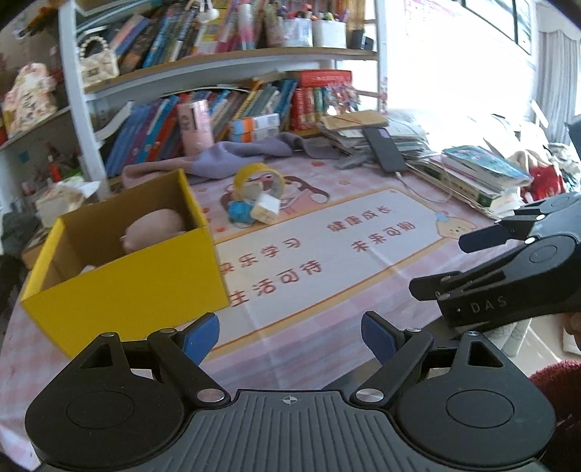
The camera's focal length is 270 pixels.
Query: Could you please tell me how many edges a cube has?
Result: A cube has twelve edges.
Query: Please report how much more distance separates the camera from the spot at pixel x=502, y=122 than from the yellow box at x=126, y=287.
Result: 115 centimetres
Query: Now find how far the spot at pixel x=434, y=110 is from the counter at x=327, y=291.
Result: 150 centimetres
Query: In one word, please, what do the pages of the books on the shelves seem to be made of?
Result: Paper
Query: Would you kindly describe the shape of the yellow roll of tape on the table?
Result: It is shaped like a ring.
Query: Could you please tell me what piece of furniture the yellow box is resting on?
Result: A table
